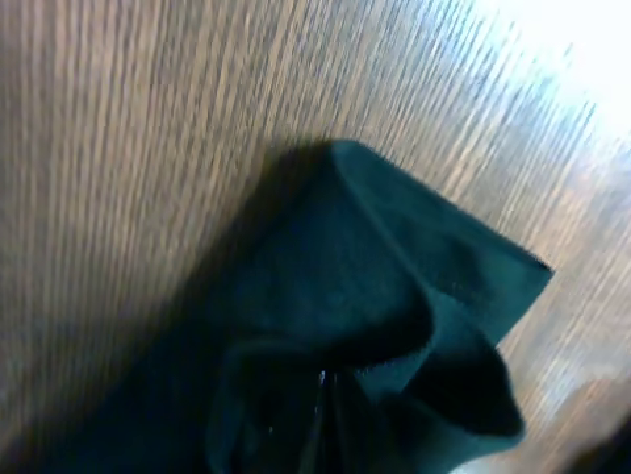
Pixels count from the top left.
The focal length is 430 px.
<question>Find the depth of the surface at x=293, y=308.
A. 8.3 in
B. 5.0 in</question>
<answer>B. 5.0 in</answer>
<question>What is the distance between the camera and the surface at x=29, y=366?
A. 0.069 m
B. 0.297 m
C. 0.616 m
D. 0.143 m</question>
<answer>D. 0.143 m</answer>
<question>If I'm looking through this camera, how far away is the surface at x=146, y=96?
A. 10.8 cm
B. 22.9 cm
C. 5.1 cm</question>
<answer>A. 10.8 cm</answer>
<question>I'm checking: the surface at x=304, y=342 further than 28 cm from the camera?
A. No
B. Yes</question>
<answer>A. No</answer>
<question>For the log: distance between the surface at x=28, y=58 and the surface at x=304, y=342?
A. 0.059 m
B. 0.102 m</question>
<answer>B. 0.102 m</answer>
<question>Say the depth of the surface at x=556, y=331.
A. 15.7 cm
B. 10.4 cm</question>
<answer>A. 15.7 cm</answer>
